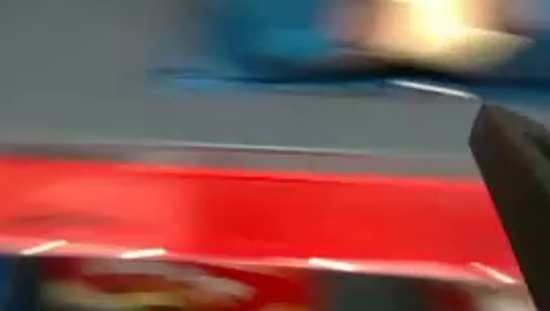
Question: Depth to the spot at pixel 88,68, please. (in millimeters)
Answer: 299 mm

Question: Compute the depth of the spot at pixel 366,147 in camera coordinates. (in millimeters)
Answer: 279 mm

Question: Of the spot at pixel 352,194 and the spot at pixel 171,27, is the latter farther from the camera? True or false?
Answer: true

